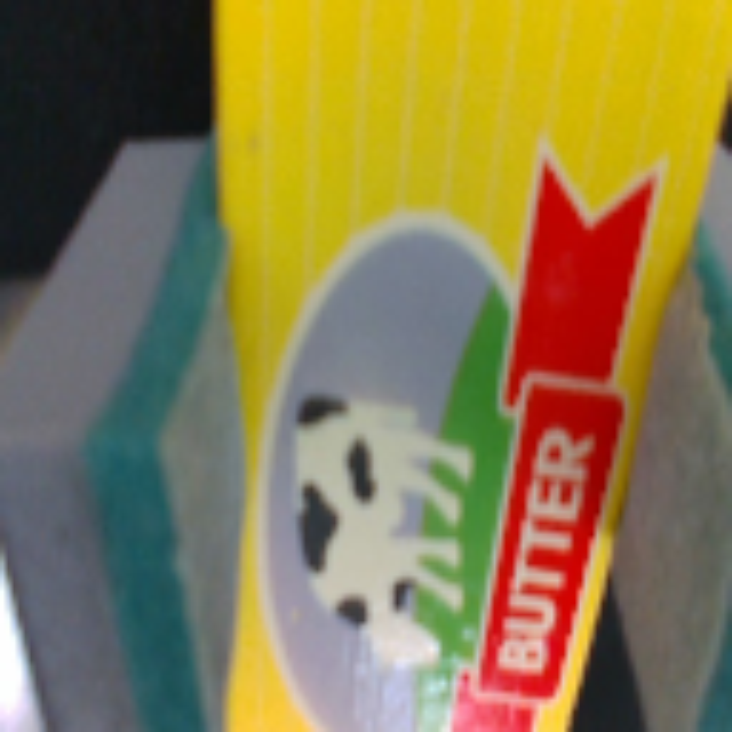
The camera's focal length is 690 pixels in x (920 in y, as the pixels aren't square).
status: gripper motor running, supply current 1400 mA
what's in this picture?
a close-up of a yellow butter package with a cow on it, sitting between the gripper's two padded jaws.

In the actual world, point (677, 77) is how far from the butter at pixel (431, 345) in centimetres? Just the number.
2.9

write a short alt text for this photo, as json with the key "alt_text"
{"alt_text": "yellow butter package with a cow picture and a red ribbon, held between two padded gripper jaws"}

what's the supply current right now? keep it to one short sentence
the supply current is 1400 mA.

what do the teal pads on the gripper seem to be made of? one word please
foam

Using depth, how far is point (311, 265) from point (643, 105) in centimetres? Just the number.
3.2

